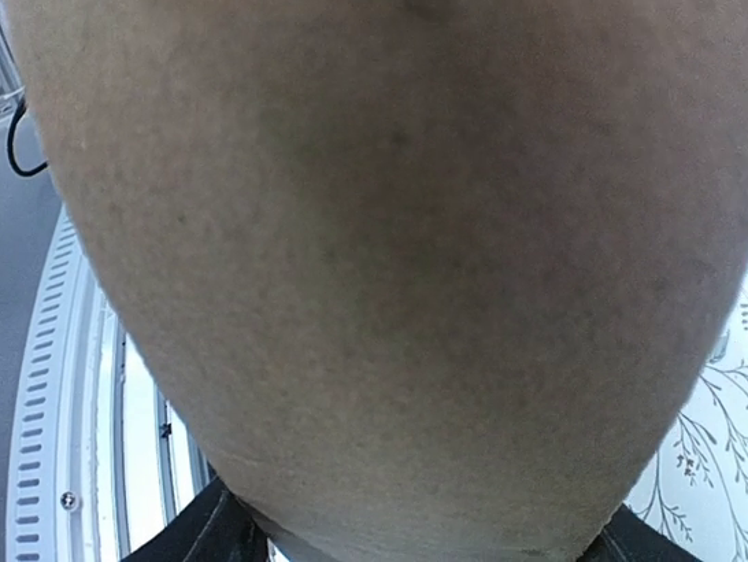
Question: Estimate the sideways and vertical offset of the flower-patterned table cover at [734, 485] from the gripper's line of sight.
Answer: Right: 170 millimeters / down: 98 millimeters

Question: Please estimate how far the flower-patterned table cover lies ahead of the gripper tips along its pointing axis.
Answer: 34 millimeters

